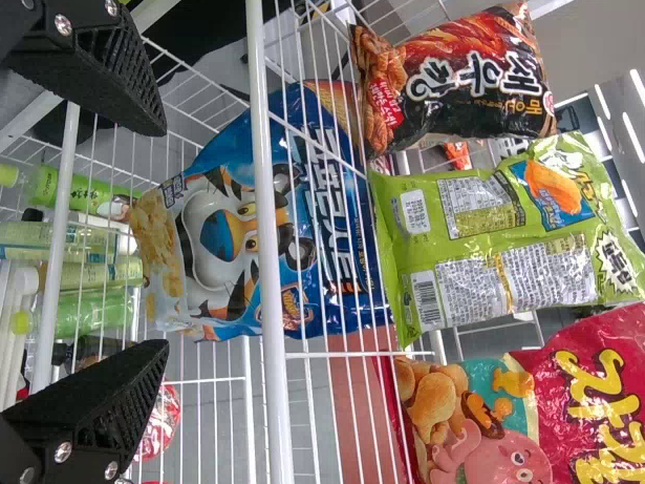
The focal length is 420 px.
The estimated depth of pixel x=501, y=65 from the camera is 14.9 inches.
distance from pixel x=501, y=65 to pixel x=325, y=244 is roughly 9.3 inches
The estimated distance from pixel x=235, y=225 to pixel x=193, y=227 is 1.9 inches.
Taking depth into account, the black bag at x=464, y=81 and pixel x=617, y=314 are 9.3 inches apart.
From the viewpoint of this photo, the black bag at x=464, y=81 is 15.0 inches away.
